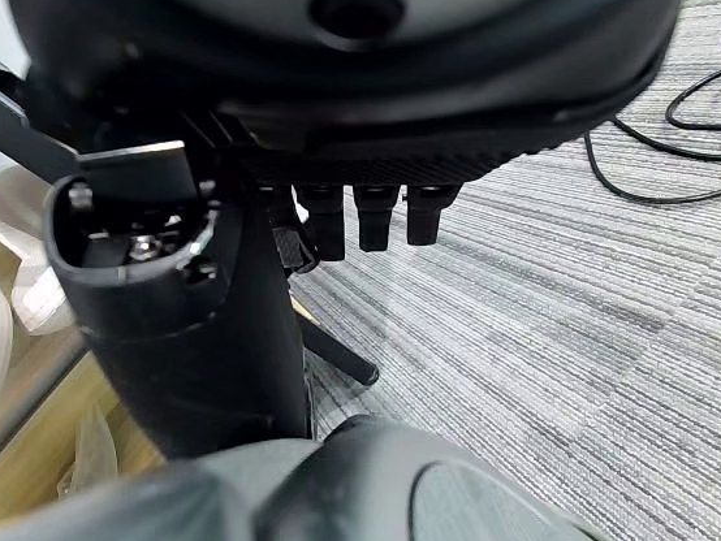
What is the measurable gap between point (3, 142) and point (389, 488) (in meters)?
0.295

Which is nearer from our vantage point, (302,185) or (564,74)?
(564,74)

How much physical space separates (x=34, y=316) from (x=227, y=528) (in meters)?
0.271

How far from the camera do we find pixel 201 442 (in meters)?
0.076

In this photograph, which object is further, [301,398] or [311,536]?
[301,398]

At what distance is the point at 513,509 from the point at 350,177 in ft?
0.233

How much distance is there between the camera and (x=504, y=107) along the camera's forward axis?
2.26 inches

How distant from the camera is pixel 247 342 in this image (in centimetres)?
6.9

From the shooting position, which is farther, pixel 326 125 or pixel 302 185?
pixel 302 185

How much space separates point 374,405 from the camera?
479mm

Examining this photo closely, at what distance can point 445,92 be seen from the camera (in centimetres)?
5.5

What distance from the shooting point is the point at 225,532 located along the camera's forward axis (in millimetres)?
61

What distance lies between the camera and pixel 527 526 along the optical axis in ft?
0.243

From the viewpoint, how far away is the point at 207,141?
61mm

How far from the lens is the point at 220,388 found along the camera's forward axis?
2.75 inches

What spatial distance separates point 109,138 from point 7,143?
0.254m

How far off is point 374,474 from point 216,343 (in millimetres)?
39

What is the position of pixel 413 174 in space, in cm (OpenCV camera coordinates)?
(1.0, -1.9, 7.9)

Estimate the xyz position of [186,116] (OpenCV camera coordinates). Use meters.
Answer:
(-0.025, -0.023, 0.057)

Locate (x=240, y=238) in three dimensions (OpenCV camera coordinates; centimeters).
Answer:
(-2.0, -0.5, 6.4)
